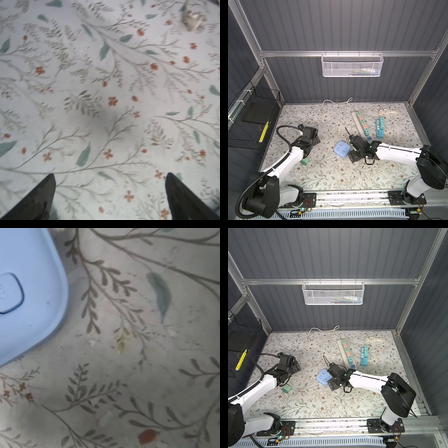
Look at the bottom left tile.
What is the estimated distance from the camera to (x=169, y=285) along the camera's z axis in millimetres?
151

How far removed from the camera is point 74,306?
0.455ft

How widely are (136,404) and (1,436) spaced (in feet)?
0.263

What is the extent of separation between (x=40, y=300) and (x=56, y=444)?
0.079m

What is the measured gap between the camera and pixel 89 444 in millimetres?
139

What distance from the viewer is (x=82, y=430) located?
138 mm

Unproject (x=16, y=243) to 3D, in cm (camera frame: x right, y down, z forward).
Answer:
(-4.3, -4.0, 10.4)

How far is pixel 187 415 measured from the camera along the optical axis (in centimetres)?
15.2

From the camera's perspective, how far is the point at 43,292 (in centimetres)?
10.7

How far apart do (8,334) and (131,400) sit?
7.9 cm

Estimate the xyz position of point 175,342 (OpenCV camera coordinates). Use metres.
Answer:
(0.035, 0.002, 0.151)

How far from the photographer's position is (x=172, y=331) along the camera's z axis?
15.0 centimetres

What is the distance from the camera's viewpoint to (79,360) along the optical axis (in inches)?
5.46

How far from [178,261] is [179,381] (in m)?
0.065

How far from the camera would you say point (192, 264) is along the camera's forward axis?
0.154 metres

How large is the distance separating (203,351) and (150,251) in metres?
0.062

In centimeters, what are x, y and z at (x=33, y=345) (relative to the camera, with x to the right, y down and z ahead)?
(-3.6, 0.3, 10.6)

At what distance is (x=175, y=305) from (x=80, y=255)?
0.200ft
